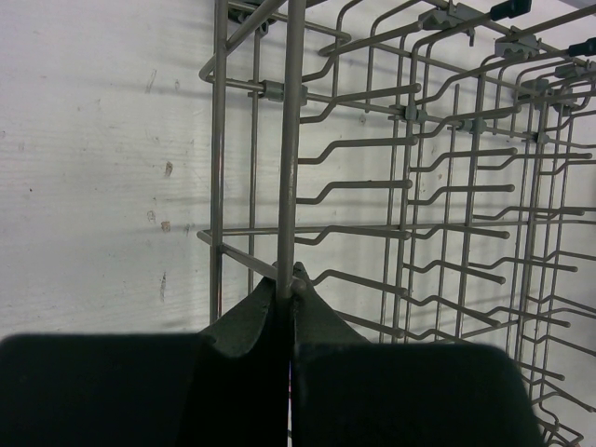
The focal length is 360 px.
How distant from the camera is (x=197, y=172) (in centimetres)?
23.4

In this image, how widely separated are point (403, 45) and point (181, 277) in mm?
250

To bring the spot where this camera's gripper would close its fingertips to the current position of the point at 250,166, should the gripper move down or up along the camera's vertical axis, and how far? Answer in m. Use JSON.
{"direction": "up", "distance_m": 0.065}

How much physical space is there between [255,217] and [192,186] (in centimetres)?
4.7

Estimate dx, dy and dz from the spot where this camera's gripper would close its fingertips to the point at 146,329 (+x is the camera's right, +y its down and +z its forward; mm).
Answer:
(-91, 40, 78)

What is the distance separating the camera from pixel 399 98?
298 mm

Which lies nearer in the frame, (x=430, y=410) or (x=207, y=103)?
(x=430, y=410)

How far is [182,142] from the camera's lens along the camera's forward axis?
0.228m

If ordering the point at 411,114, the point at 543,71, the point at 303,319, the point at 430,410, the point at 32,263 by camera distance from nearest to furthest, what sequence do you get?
the point at 430,410
the point at 303,319
the point at 32,263
the point at 411,114
the point at 543,71

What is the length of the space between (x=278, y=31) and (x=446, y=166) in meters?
0.190

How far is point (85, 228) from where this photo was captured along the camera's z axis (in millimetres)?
207

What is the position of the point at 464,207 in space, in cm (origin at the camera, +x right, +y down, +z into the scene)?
(15.5, -1.9, 35.0)

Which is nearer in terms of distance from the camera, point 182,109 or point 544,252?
point 182,109

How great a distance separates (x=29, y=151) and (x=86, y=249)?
0.196 ft

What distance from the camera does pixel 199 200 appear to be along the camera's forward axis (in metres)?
0.235

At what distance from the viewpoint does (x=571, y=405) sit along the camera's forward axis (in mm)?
470

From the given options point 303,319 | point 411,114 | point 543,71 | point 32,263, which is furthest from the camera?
point 543,71

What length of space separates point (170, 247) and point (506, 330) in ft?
1.197

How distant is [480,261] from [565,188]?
0.169 meters

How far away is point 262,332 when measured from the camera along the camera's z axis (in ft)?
0.260

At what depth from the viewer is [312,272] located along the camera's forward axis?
0.279 meters

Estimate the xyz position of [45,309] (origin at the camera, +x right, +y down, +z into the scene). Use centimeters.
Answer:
(-14.5, 4.7, 20.1)

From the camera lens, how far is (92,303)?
0.212 m

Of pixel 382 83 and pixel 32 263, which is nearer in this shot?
pixel 32 263

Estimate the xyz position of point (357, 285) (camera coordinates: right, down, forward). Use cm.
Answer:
(4.4, 4.9, 29.9)

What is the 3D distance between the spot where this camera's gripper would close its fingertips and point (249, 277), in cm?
10.9

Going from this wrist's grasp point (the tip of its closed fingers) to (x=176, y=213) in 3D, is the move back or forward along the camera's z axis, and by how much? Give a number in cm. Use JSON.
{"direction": "forward", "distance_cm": 8.1}
